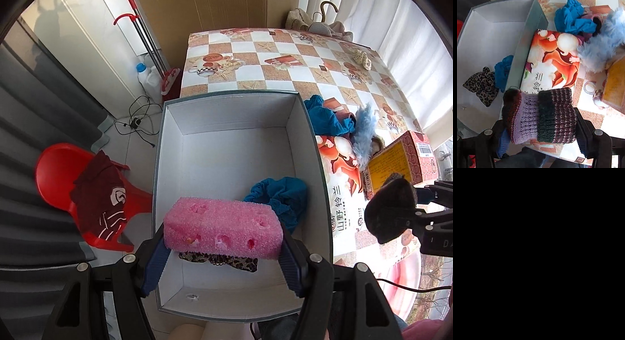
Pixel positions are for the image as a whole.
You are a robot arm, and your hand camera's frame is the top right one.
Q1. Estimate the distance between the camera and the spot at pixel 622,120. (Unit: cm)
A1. 20.0 cm

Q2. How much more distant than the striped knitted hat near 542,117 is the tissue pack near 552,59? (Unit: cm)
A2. 9.2 cm

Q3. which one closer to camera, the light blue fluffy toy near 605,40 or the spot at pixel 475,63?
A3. the light blue fluffy toy near 605,40

